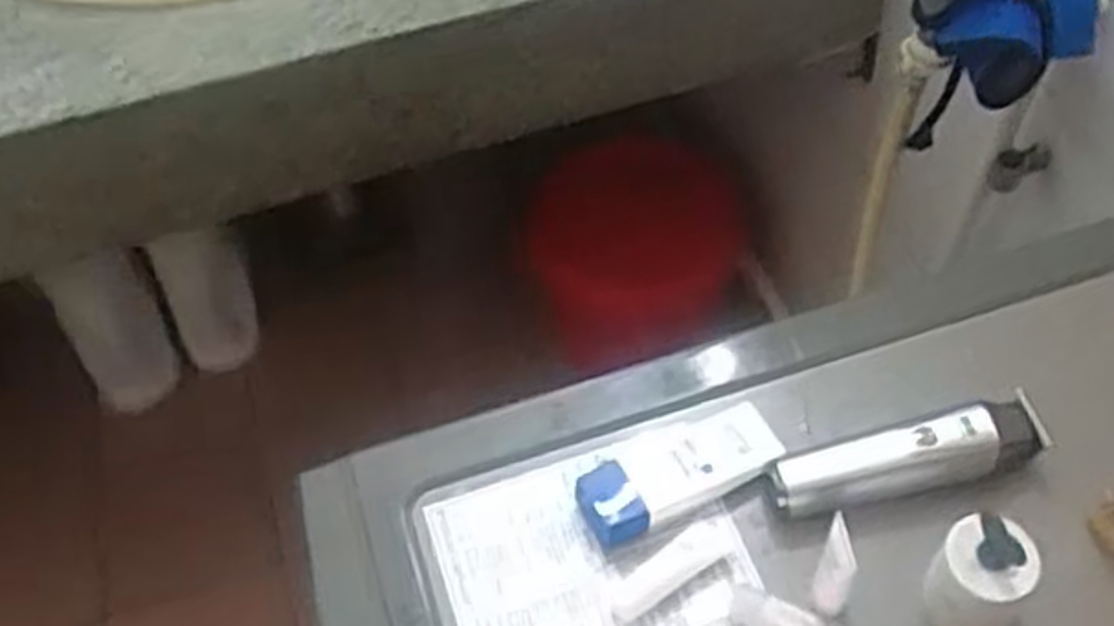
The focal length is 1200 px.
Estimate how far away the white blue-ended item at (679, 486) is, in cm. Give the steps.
Opposite edges: (581, 518), (768, 424)
Actual size ≈ 11.3 cm
Size in pixels = sqrt((768 - 581)^2 + (518 - 424)^2) = 209 px
Depth = focal length * actual size / size in pixels = 1200 * 11.3 / 209 = 64.9 cm
